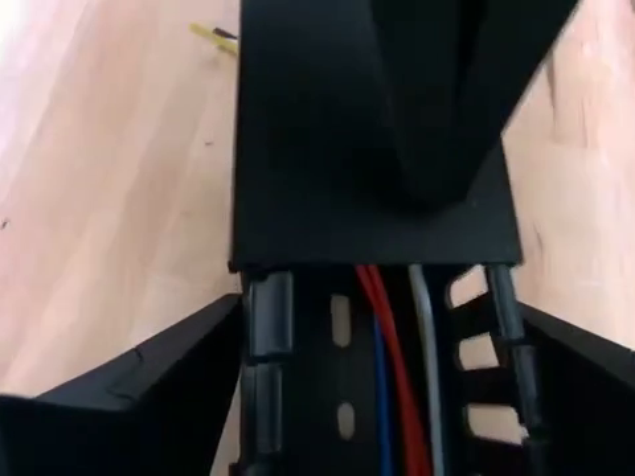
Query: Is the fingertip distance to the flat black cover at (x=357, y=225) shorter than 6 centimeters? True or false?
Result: true
